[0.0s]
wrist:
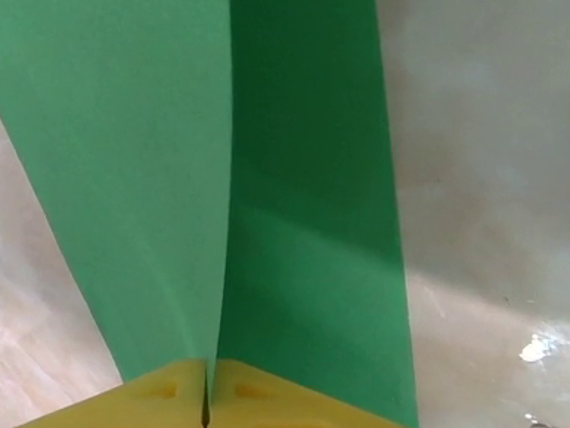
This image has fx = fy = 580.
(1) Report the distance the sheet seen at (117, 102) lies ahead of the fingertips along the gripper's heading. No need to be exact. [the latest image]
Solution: 5 cm
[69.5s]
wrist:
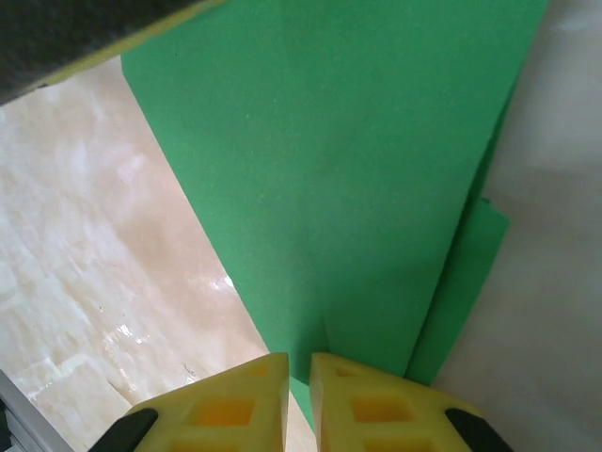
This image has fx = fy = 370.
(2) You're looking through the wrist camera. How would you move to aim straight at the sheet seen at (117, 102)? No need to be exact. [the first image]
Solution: 2 cm left, then 3 cm up
